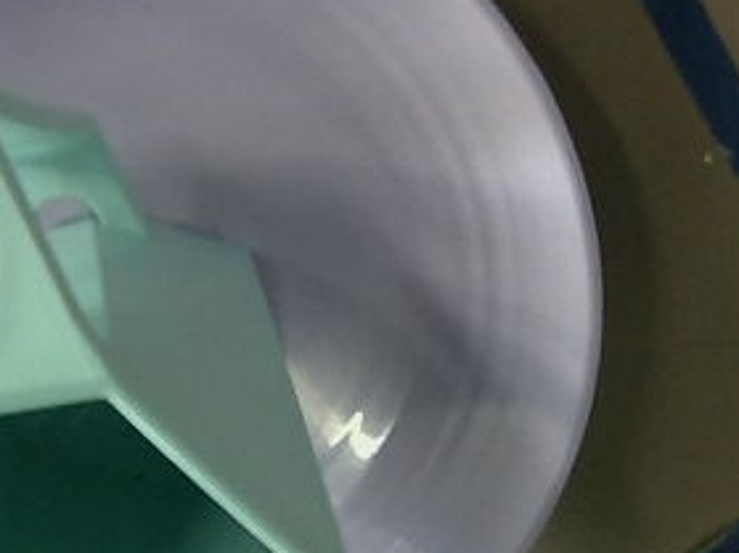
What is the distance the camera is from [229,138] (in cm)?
23.8

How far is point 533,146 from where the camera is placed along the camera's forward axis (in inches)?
8.80

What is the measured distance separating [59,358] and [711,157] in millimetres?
153

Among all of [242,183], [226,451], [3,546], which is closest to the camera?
[226,451]

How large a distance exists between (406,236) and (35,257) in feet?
0.363

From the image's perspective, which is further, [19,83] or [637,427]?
[637,427]

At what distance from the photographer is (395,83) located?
0.231 meters

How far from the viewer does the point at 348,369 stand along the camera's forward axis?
0.255m

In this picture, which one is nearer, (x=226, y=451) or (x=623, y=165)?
(x=226, y=451)

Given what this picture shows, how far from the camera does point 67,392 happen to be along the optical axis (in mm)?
140

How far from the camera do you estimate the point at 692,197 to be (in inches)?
9.88

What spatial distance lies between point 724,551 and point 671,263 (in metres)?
0.074

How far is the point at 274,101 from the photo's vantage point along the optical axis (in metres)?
0.236

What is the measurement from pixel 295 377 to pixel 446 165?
0.055 m

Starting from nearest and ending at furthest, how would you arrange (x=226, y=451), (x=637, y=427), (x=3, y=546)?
1. (x=226, y=451)
2. (x=3, y=546)
3. (x=637, y=427)

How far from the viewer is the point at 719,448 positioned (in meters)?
0.272

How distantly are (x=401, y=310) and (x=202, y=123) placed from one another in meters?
0.055

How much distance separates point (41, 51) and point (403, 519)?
12.0 cm

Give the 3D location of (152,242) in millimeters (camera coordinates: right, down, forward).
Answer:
(-39, -6, 219)

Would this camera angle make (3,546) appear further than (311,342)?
No

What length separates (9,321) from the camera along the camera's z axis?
0.143m

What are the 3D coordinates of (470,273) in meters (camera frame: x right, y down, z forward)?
(0.020, 0.000, 0.244)

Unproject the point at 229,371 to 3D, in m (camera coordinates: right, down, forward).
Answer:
(-0.021, 0.014, 0.182)
